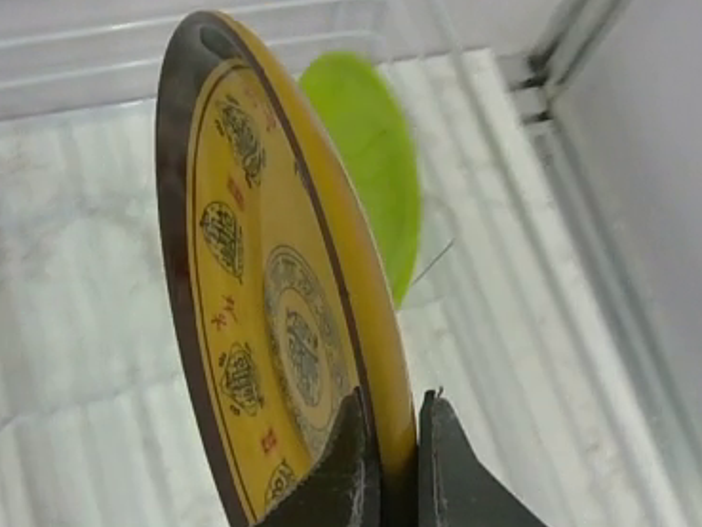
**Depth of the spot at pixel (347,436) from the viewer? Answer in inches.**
4.6

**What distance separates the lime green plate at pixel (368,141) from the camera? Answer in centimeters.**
37.7

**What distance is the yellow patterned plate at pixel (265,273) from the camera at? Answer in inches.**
7.8

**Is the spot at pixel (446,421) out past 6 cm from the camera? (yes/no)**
Yes.

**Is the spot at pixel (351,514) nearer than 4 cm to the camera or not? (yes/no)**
No.

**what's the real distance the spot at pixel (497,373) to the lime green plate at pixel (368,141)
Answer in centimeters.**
17.5

